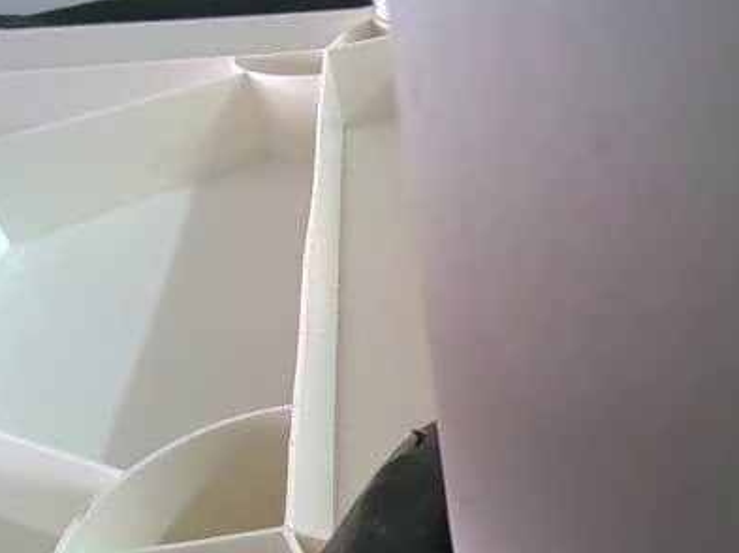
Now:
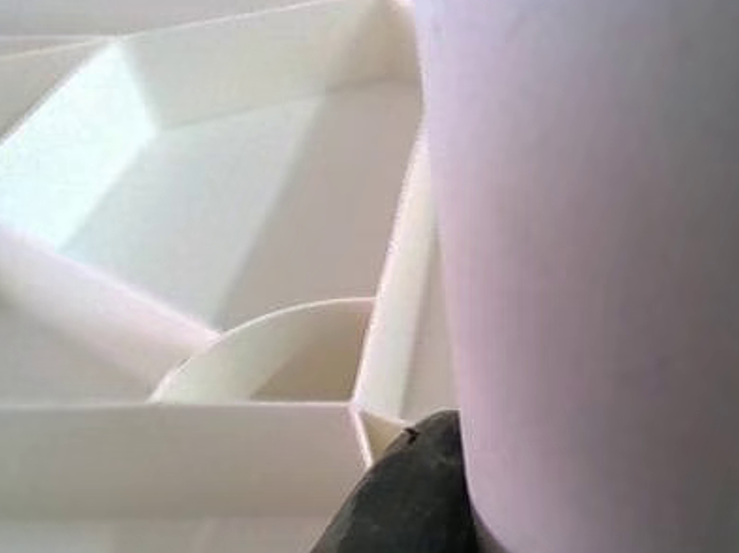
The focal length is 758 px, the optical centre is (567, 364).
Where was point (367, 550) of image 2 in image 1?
on the gripper
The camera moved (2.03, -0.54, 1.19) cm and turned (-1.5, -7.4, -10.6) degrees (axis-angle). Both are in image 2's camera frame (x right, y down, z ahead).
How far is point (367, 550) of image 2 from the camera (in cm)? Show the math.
Match in image 1: it moves with the camera, so can't triangulate
Estimated depth ~ 6.4 cm
